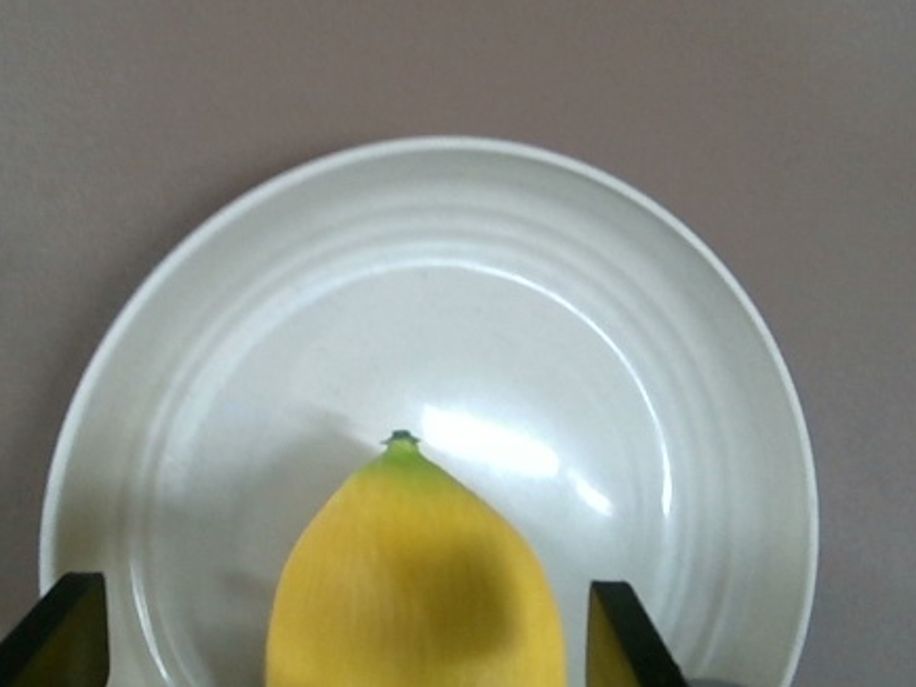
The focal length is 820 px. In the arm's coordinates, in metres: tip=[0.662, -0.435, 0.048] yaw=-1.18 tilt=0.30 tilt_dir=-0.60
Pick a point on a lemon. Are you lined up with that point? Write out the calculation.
Lemon: at (417, 637)
Spot straight below the gripper: (349, 619)
Gap right in the image ≈ 0.011 m
Gap up in the image ≈ -0.001 m
Image right, in the arm's axes = (cos(yaw), sin(yaw)) = (cos(-1.18), sin(-1.18)) = (0.381, -0.925)
Image up, in the arm's axes = (-sin(yaw), cos(yaw)) = (0.925, 0.381)
Move = gap right × image right + gap up × image up = 0.011 × (0.381, -0.925) + (-0.001) × (0.925, 0.381) = (0.003, -0.011) m
Target = tip + move = (0.662, -0.435) + (0.003, -0.011) = (0.665, -0.446) m
Length of the move = √(0.003² + (-0.011)²) = 0.011 m
Lined up (within 0.02 m)? 0.011 < 0.02, so yes
